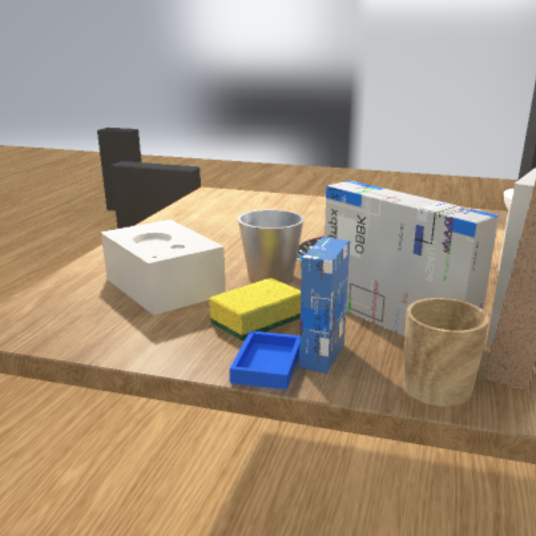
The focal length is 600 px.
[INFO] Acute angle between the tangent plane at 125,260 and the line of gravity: 0°
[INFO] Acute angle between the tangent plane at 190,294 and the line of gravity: 0°
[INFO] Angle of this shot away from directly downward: 69°
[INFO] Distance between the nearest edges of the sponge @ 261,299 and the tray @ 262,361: 0.5in
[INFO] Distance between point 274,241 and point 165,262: 5.8in
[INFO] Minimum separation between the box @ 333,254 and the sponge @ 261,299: 2.2in
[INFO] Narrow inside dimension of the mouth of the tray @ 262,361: 1.9in
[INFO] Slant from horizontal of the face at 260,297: 0°
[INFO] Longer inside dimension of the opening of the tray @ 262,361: 2.9in
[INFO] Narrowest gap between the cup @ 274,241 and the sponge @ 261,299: 1.7in
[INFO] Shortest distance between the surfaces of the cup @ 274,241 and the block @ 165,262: 1.6in
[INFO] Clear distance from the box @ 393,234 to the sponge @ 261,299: 2.0in
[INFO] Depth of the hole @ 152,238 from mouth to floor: 0.3in
